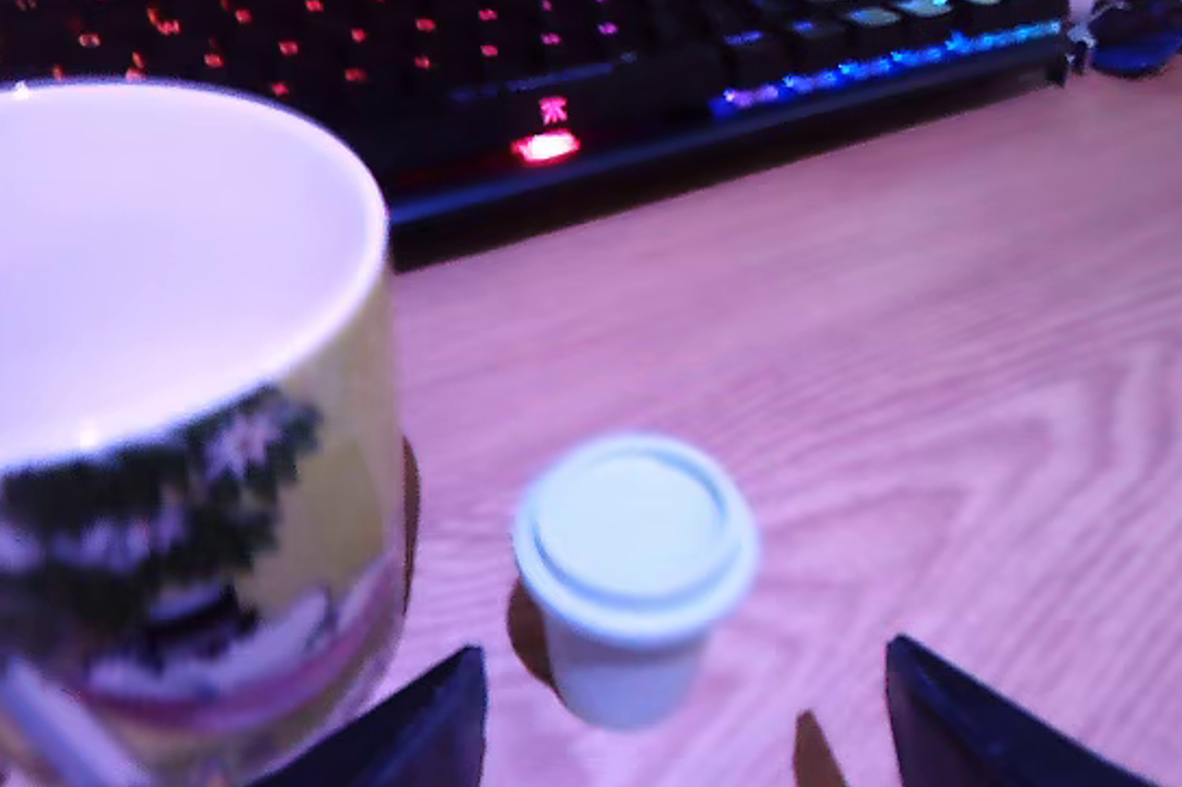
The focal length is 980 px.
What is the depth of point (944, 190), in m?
0.31
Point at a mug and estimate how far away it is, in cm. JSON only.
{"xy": [161, 448], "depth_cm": 9.9}
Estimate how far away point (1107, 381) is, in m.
0.24
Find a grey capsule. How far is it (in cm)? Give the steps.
Position in the image: (633, 568)
Edge pixels: (515, 509), (714, 630)
Apparent size = sqrt((714 - 515)^2 + (630 - 509)^2) = 233 px
Actual size ≈ 3.5 cm
Depth = focal length * actual size / apparent size = 980 * 3.5 / 233 = 14.7 cm
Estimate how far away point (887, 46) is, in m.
0.31
